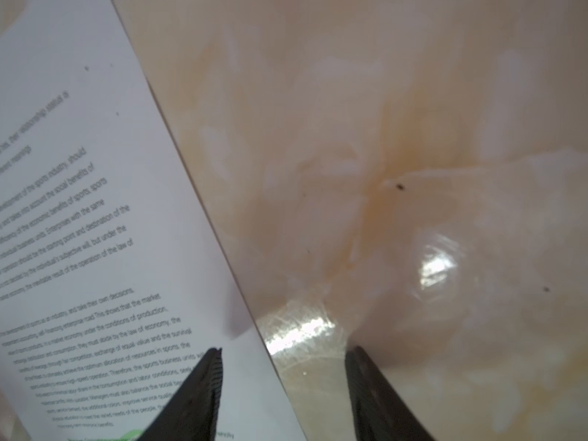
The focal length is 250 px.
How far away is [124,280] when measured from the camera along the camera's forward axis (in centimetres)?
10.2

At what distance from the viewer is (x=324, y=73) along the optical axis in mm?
66

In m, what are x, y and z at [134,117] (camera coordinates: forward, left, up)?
(0.080, 0.053, 0.032)

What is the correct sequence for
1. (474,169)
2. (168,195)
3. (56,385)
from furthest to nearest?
(56,385), (168,195), (474,169)

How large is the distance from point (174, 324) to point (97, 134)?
7.5cm

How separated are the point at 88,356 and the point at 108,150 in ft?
0.344

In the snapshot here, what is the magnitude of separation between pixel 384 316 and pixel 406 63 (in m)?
0.068

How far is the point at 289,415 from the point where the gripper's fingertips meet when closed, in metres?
0.029

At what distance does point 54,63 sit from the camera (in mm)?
80

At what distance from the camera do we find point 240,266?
0.088 m

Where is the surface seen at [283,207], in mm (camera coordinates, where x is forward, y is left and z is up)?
(79, 3, 4)

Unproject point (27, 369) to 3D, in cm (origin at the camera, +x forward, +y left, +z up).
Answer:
(13.9, 15.9, -8.3)

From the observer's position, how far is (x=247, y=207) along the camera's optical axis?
0.081m

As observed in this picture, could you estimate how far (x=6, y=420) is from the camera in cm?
16.4

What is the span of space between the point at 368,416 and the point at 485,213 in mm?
63

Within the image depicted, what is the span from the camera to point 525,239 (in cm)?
6.8

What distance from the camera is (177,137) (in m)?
0.079

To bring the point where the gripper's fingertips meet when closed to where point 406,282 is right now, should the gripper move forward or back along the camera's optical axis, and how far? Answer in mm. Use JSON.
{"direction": "back", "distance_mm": 17}

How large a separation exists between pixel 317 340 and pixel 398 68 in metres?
0.083

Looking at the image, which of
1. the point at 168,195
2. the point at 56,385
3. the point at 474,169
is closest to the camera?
the point at 474,169

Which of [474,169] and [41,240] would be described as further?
[41,240]

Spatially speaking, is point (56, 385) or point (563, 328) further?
point (56, 385)

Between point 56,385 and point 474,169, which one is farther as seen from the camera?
point 56,385

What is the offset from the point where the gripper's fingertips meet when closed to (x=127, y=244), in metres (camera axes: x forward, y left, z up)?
(0.002, 0.061, 0.041)

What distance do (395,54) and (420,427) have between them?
8.5 centimetres

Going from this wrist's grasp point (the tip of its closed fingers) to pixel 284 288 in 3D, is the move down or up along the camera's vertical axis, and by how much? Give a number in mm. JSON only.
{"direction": "up", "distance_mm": 28}

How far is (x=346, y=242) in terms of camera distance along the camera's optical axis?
77 millimetres
